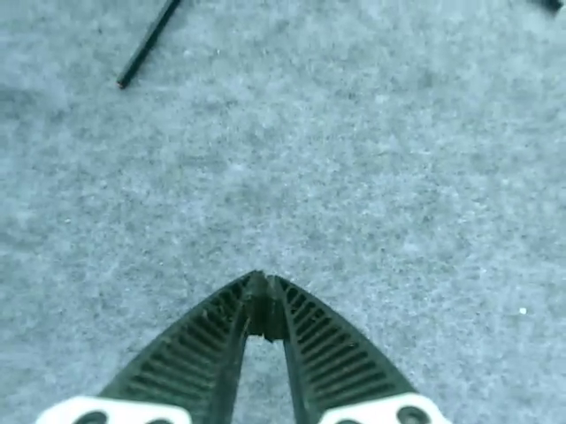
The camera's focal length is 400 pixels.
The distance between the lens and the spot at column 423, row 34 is seventeen centimetres.
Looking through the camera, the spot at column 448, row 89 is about seventeen centimetres away.
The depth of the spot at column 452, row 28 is seventeen centimetres.
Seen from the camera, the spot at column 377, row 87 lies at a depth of seventeen centimetres.
